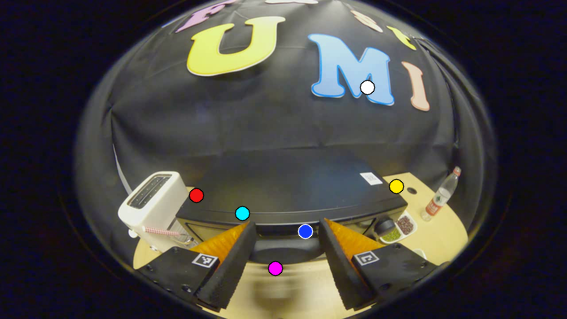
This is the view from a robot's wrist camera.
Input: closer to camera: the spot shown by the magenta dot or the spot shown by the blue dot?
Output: The spot shown by the blue dot
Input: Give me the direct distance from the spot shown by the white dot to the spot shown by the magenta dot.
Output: Around 66.3 cm
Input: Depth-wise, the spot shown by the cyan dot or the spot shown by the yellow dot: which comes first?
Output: The spot shown by the cyan dot
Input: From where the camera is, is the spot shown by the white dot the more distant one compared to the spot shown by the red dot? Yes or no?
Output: Yes
